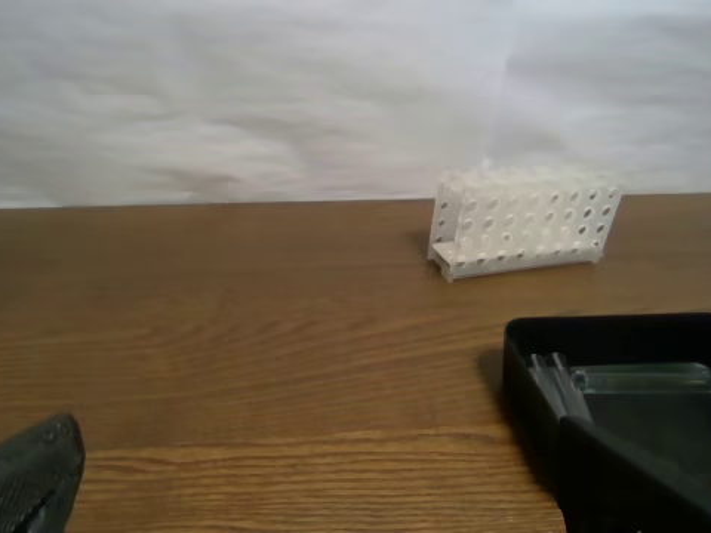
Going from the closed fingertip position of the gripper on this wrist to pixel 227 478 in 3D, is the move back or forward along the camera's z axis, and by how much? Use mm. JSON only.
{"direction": "forward", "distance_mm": 181}

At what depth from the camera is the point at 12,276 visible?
446 millimetres

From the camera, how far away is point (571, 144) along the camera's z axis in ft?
2.15

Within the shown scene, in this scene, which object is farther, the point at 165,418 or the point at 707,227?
the point at 707,227

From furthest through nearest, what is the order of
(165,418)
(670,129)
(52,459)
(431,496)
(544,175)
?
1. (670,129)
2. (544,175)
3. (165,418)
4. (431,496)
5. (52,459)

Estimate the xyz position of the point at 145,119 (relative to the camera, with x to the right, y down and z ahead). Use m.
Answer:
(-0.248, -0.174, 0.547)

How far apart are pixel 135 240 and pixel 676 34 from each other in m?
0.68

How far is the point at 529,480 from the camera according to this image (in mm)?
293

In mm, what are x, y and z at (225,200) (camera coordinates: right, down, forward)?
(-171, -86, 618)

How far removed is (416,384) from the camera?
0.36 metres

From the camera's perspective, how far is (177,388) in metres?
0.34

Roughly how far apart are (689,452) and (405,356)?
0.621 feet

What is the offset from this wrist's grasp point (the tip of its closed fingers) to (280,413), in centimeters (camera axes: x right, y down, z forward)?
(-4.3, 6.5, 22.8)

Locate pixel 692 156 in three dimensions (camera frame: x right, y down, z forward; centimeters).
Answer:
(45.9, -15.1, 69.6)

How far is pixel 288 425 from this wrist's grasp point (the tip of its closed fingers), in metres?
0.23

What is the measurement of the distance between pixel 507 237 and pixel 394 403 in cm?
22.3

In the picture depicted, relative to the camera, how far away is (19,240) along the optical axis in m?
0.51

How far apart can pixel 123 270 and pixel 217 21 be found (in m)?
0.28

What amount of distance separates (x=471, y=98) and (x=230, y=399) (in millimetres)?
464

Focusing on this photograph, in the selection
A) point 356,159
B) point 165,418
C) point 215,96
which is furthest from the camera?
point 356,159

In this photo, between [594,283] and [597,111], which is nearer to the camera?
[594,283]

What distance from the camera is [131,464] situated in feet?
0.92

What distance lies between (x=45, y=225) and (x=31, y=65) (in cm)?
17.9

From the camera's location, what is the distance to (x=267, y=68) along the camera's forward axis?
0.54 m

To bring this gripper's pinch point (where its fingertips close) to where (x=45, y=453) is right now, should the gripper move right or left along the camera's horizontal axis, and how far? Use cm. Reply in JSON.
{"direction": "left", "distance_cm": 4.8}

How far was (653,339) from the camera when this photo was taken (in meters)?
0.38

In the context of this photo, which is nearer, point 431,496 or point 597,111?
point 431,496
